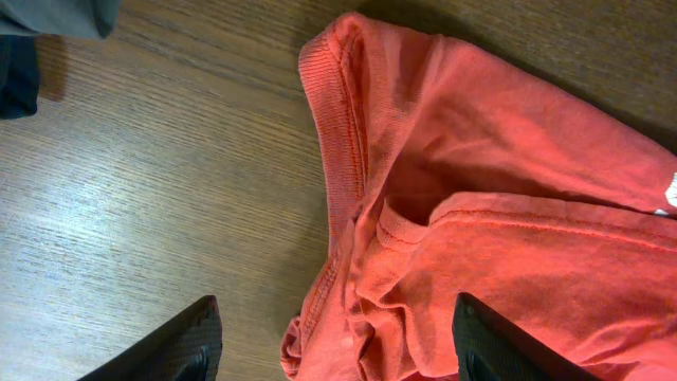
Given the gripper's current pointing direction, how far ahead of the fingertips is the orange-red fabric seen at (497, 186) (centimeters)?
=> 8.1 cm
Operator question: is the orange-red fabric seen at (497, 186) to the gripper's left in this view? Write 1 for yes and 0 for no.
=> 0
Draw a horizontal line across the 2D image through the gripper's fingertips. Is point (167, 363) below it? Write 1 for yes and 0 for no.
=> 1
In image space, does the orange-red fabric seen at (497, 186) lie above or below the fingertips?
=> above
